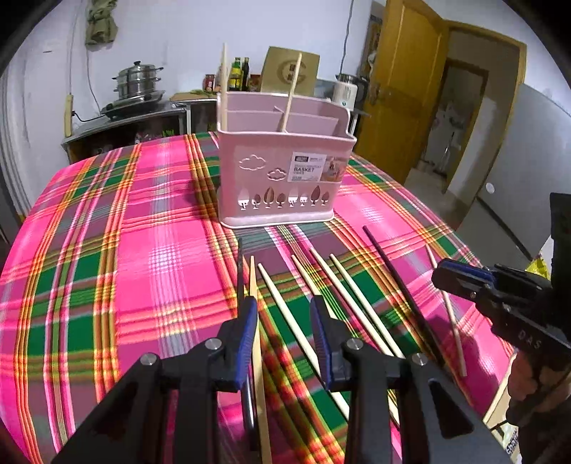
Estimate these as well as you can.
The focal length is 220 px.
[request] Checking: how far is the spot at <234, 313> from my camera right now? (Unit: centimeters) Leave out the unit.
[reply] 17.2
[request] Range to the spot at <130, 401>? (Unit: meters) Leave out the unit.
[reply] 0.045
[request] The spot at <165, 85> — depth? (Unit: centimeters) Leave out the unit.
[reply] 100.3
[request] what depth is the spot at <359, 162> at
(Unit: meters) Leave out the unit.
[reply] 0.459
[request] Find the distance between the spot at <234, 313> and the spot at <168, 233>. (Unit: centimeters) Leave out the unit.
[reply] 12.3
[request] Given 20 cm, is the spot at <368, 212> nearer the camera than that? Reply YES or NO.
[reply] NO.
